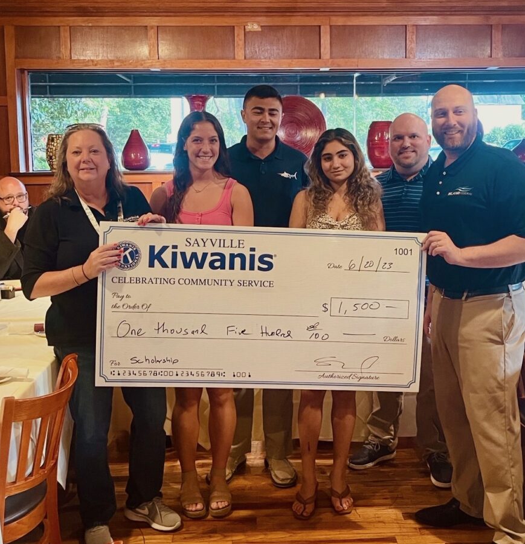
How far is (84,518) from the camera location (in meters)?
2.06

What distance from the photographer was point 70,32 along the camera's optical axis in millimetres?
4550

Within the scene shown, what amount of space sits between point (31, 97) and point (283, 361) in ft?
12.6

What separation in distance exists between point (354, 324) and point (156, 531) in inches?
44.6

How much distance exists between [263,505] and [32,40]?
404 cm

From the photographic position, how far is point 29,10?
4491 millimetres

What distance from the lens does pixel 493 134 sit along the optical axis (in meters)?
4.89

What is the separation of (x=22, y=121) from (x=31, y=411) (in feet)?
12.6

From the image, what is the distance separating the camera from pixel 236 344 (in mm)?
2031

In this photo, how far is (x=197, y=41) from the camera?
457 cm

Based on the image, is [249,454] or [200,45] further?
[200,45]

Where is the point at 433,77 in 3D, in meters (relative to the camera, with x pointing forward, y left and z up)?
(4.74, -1.44, 1.64)

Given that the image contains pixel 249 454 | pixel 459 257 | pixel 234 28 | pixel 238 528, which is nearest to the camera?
pixel 459 257

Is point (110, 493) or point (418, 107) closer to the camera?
point (110, 493)

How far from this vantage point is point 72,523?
226cm

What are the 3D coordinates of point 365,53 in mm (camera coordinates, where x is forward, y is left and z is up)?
(4602, -841, 1785)

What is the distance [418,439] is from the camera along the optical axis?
2711 mm

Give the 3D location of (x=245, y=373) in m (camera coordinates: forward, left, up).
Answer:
(2.04, 0.06, -0.37)

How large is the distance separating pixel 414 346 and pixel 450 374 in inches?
7.6

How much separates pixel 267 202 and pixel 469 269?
2.83 feet

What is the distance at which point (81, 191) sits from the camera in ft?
6.49

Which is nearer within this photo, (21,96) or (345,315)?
(345,315)

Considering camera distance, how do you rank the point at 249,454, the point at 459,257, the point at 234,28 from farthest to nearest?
the point at 234,28 > the point at 249,454 > the point at 459,257
